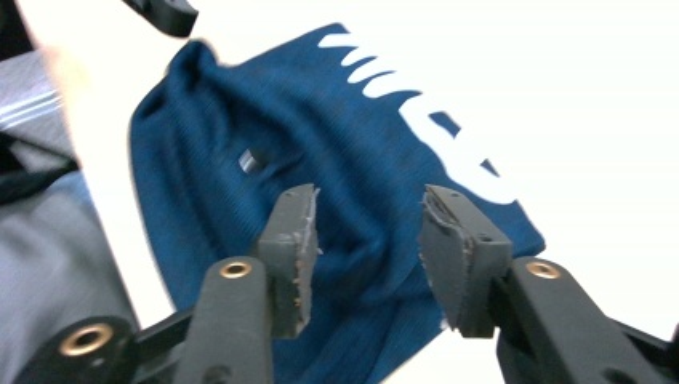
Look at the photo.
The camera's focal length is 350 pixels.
Of the surface at (678, 247) and the surface at (167, 31), the more distant from the viewpoint is the surface at (678, 247).
In the real scene, the surface at (678, 247) and the wrinkled garment at (321, 136) are separated by 21 cm, point to point.
The vector from the surface at (175, 287) to the surface at (167, 31) has a length of 12 cm.
In this image, the depth of the wrinkled garment at (321, 136) is roughly 19 cm.
Seen from the camera, the surface at (55, 304) lies at a depth of 21 cm.
